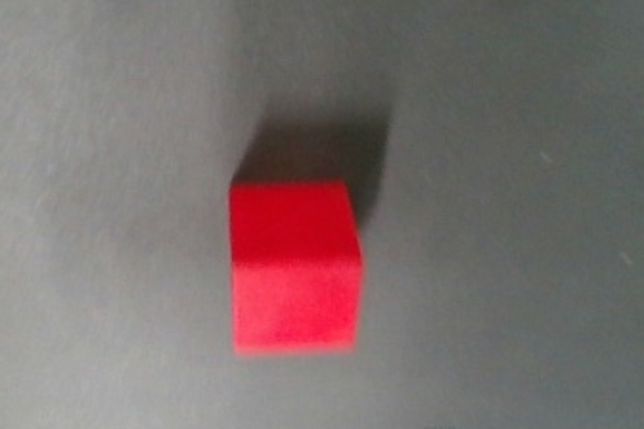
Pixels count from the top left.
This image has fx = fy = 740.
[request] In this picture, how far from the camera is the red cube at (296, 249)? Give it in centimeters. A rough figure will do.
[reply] 19 centimeters
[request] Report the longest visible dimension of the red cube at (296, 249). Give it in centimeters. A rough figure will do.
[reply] 5 centimeters
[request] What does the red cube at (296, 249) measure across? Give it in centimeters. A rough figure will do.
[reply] 3 centimeters
